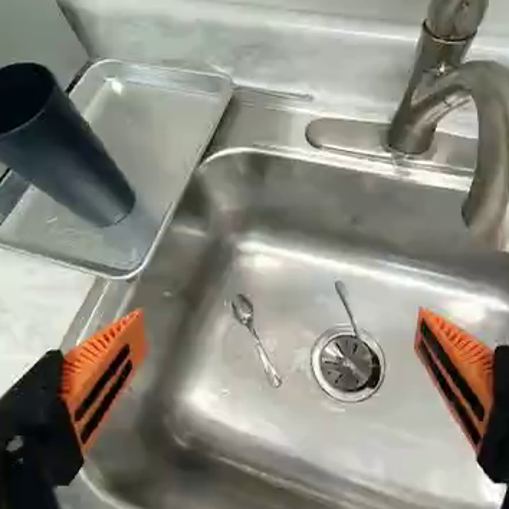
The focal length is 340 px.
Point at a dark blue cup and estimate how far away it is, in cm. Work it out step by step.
Position in the image: (56, 156)
Endpoints: (26, 182), (79, 112)
Span in the image = sqrt((79 - 26)**2 + (182 - 112)**2) = 88 px
Real span ~ 8.5 cm
Depth = focal length * real span / span in the image = 340 * 8.5 / 88 = 32.8 cm
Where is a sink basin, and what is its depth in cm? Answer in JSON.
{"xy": [223, 420], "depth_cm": 51.3}
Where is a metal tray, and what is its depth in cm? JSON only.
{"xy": [166, 112], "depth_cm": 50.2}
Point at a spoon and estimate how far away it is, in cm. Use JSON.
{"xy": [258, 338], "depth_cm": 56.3}
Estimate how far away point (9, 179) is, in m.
0.439
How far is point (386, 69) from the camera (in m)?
0.445
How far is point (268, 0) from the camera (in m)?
0.436
